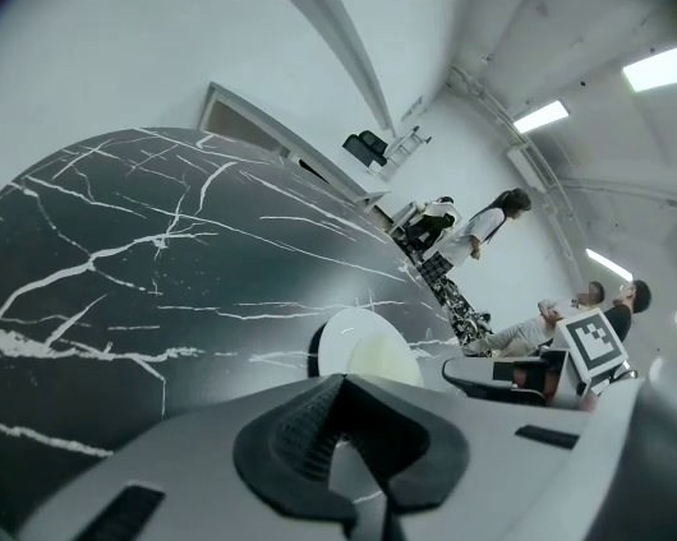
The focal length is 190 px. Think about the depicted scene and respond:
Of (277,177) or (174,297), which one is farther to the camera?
(277,177)

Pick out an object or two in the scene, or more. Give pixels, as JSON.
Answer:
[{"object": "plate", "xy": [368, 347]}]

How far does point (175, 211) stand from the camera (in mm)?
166

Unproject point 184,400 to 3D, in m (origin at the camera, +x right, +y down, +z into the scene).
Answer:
(-0.094, 0.076, 0.084)

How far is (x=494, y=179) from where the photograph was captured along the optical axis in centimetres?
325.3

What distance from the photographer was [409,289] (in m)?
0.414

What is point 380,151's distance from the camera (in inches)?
77.83

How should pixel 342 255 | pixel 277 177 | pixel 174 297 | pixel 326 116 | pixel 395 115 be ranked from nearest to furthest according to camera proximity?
pixel 174 297 → pixel 342 255 → pixel 277 177 → pixel 326 116 → pixel 395 115

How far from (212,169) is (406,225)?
3.058 meters

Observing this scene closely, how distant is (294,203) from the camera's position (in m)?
0.334

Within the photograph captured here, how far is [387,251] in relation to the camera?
0.481 meters

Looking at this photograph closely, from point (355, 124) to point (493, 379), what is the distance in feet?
9.522

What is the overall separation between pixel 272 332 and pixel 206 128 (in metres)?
1.243

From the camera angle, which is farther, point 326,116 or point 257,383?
point 326,116

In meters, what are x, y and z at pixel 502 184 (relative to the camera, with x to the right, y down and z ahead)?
(3.487, -1.926, 3.225)

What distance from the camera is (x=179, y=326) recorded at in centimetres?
11.0

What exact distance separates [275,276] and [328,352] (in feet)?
0.315

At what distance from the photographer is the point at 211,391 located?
0.320 ft
